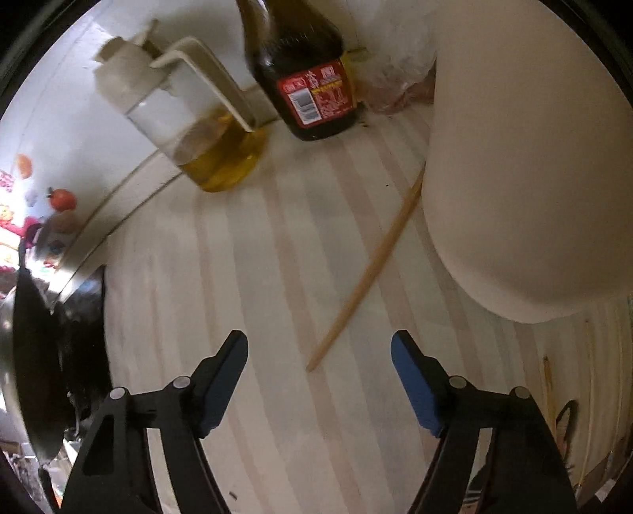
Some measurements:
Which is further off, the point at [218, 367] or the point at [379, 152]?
point at [379, 152]
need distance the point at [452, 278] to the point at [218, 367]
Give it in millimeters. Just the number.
141
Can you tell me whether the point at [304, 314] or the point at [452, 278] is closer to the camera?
point at [452, 278]
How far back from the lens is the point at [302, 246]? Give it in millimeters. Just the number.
176
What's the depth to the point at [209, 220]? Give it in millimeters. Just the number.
211
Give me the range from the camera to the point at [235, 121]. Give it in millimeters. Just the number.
167
